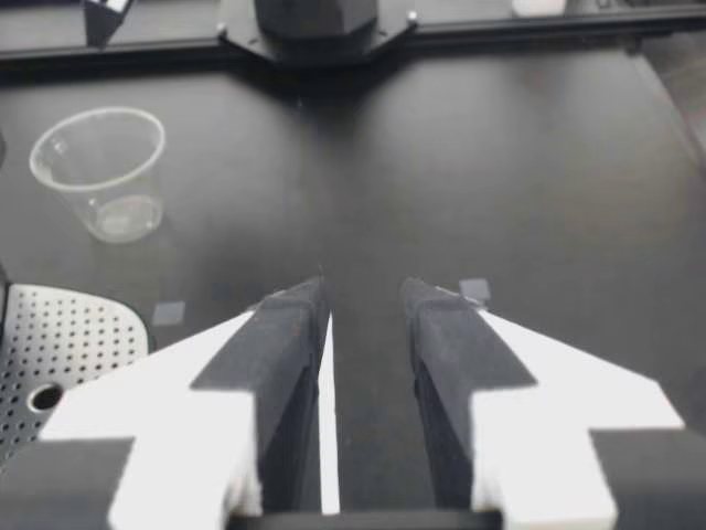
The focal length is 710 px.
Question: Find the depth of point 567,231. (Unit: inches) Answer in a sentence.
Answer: It's 20.2 in away.

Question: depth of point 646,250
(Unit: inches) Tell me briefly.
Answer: Around 19.7 in.

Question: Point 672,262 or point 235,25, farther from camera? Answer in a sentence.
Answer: Point 235,25 is more distant.

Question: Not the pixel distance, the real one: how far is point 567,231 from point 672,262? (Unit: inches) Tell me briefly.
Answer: 2.9 in

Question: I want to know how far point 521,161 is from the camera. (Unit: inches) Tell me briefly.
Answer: Maybe 22.3 in.

